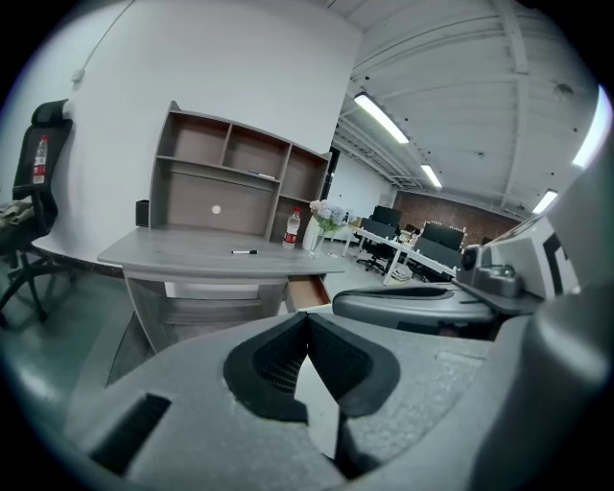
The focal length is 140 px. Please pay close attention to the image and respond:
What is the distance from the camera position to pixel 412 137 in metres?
2.17

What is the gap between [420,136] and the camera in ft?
6.59

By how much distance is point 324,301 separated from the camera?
2.205 feet

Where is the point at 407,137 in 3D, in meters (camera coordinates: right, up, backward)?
(1.597, 1.694, -1.740)

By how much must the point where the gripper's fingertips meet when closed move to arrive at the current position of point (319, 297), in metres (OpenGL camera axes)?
(0.055, -0.220, -0.588)

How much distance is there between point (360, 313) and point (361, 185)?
5106 millimetres

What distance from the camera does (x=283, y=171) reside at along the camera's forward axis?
0.70 metres

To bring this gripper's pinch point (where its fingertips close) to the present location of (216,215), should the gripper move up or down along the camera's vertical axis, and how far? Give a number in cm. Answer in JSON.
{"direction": "up", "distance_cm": 21.2}

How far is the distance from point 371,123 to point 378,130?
0.893 ft

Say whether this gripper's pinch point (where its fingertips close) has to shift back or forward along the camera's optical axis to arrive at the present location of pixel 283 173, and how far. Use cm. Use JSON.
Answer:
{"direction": "forward", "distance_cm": 59.4}

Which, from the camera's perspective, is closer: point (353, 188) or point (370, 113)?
point (370, 113)

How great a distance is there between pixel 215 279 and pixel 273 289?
13.17 inches

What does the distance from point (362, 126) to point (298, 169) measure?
2859 mm

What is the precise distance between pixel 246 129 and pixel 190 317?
1.00 m

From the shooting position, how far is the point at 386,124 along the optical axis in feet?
5.30

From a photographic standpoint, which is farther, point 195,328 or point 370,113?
point 370,113

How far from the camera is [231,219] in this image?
2.583 feet

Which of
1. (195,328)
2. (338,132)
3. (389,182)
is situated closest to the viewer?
(195,328)

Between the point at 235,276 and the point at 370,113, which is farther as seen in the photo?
the point at 370,113

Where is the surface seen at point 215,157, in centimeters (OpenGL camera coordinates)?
(-48.4, 45.2, -62.4)

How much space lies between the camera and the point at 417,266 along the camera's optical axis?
2.58 metres

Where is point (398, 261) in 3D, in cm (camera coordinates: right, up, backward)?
(192.4, -38.2, -275.6)

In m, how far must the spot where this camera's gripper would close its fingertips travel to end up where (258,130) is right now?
0.79

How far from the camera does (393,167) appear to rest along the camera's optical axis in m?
3.71

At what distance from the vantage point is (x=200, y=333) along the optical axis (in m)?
0.71

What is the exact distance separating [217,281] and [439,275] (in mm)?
3070

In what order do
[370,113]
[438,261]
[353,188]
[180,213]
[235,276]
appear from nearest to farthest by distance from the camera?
[235,276] → [180,213] → [370,113] → [438,261] → [353,188]
